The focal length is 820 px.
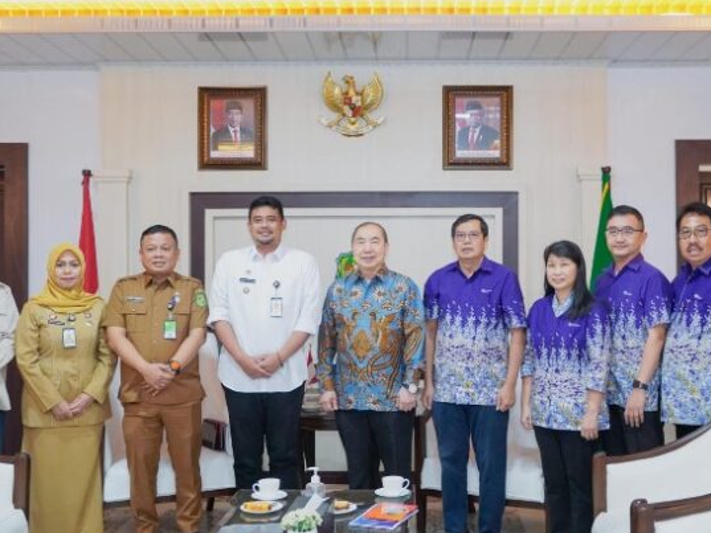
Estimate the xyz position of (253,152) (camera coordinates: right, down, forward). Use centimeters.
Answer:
(-61, -69, 500)

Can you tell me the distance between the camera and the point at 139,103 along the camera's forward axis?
5.03 meters

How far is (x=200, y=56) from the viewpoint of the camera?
4874mm

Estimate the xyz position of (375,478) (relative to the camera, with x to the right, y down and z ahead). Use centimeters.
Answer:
(9, 93, 361)

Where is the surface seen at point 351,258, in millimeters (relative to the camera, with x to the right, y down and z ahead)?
(-21, -44, 4590)

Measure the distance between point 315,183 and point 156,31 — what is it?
1.25 meters

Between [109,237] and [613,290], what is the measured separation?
305 centimetres

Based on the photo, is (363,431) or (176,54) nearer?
(363,431)

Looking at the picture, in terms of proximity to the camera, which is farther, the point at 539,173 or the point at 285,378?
the point at 539,173

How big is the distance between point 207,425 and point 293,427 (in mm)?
561

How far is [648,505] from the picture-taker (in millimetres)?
2163

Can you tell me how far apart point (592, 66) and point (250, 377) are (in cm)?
285

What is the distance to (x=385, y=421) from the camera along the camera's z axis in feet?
11.4

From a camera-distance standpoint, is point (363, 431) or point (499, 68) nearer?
point (363, 431)

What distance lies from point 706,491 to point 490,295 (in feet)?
3.66

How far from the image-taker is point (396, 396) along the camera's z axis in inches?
136

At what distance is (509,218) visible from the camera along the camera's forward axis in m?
4.90

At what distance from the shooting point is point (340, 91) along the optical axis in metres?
4.94

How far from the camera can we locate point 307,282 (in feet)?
12.1

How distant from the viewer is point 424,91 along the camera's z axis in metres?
4.97

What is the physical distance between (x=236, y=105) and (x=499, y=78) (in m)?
1.60
